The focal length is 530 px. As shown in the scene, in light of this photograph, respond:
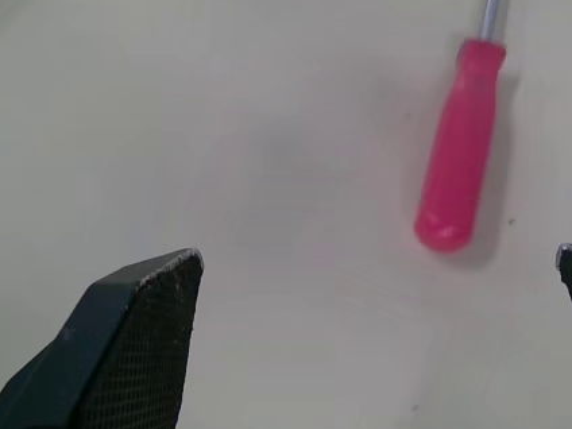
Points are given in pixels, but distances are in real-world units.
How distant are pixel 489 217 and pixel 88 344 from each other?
16.0 centimetres

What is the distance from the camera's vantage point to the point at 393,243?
19.1cm

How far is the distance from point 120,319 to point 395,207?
14.3 cm

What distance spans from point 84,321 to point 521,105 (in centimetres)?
19.1

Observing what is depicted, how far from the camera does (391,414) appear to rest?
161 millimetres

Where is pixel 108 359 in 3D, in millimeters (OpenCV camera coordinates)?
(-21, 17, 64)

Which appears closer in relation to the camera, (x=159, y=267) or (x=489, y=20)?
(x=159, y=267)

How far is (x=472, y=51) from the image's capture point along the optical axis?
0.656ft

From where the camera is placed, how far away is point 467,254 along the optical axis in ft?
0.609

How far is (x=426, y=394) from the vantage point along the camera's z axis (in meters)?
0.161

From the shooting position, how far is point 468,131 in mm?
188

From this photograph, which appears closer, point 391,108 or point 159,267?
point 159,267

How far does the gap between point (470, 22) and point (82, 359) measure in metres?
0.214

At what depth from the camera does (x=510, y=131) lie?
0.202 meters

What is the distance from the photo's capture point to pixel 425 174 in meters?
0.200

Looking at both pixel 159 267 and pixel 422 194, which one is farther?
pixel 422 194

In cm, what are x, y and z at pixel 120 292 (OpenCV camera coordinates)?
(-2.2, 1.1, 7.4)

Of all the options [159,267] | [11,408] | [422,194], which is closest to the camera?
[11,408]

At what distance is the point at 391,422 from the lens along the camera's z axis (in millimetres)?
159

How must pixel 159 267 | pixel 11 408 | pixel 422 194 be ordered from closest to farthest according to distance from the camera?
pixel 11 408 → pixel 159 267 → pixel 422 194

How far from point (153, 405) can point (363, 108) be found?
162 millimetres

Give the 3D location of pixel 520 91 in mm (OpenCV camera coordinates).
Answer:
(95, -50, 208)

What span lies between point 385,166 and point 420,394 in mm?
86
